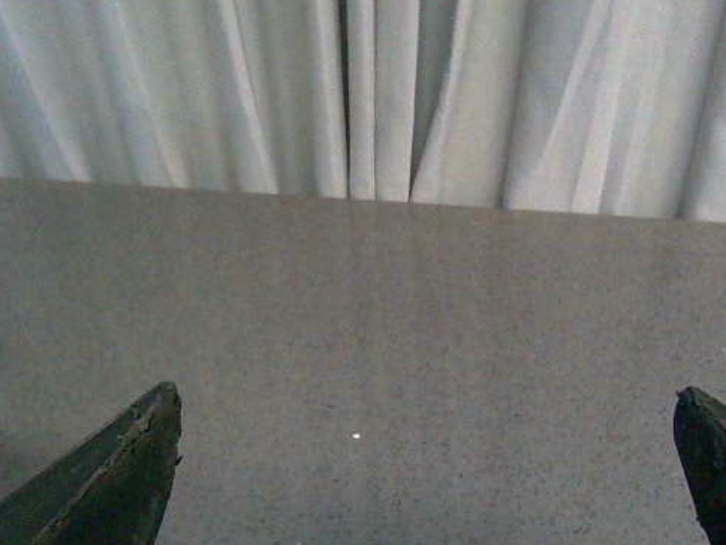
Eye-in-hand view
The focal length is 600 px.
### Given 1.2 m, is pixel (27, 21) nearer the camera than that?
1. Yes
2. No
1. Yes

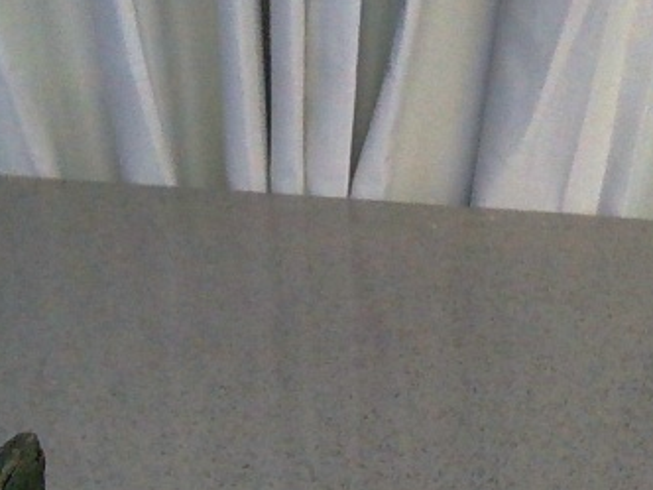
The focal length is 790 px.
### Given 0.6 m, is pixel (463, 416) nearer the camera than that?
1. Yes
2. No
1. Yes

